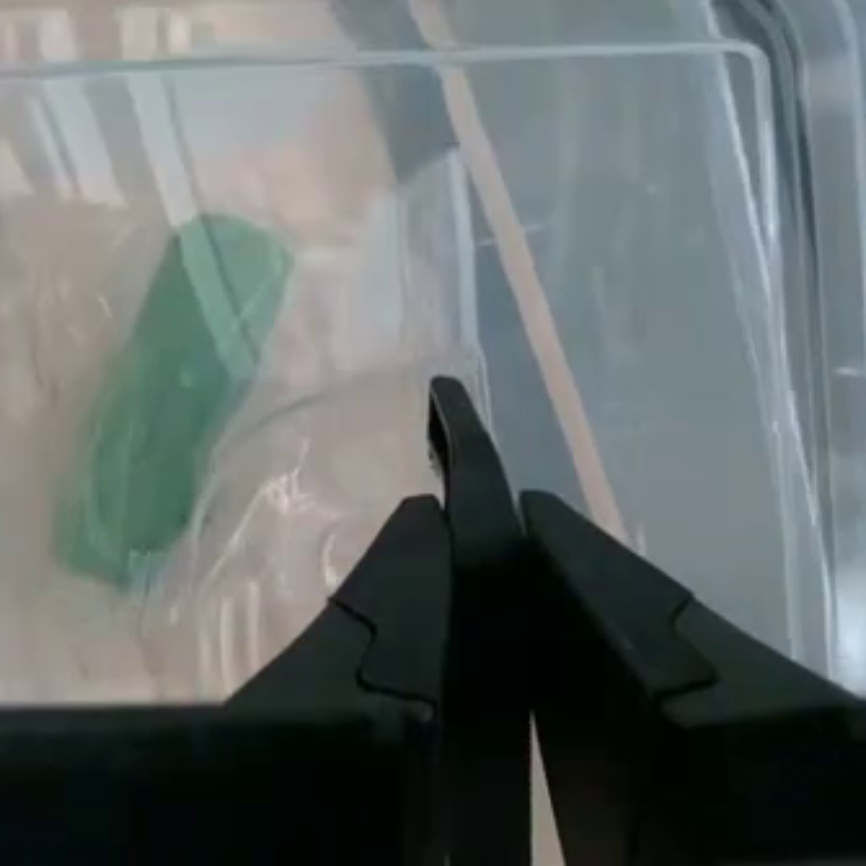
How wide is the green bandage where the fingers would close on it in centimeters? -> 4.5 cm.
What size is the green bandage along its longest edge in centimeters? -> 13.2 cm.
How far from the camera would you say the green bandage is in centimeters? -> 29.1 cm.
